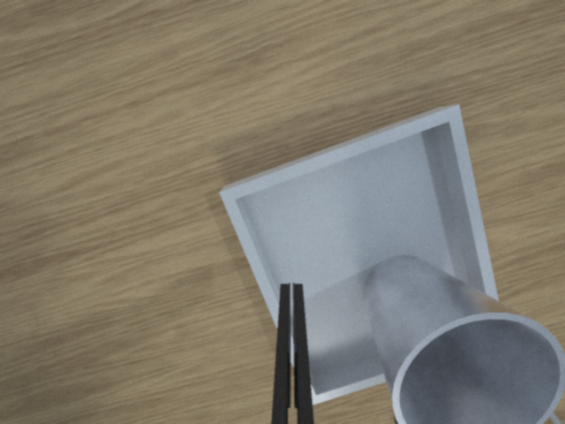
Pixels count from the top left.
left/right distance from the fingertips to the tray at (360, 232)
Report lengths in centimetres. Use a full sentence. With respect to the gripper tips, the lateral displacement of the tray at (360, 232) is 4.6cm right.
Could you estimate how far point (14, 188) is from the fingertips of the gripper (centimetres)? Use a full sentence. The straight-line distance between the gripper tips and point (14, 188) is 19.1cm.
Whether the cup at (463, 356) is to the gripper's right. Yes.
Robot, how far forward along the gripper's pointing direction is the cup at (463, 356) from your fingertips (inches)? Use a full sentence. Counting only the direction the gripper points, the cup at (463, 356) is ahead of the jaw tips by 1.8in.
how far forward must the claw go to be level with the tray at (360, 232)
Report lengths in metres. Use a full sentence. The along-axis distance from the fingertips to the tray at (360, 232) works out to 0.085m.
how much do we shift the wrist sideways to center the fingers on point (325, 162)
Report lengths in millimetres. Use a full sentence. The lateral move that lines the hand up with point (325, 162) is 19mm right.
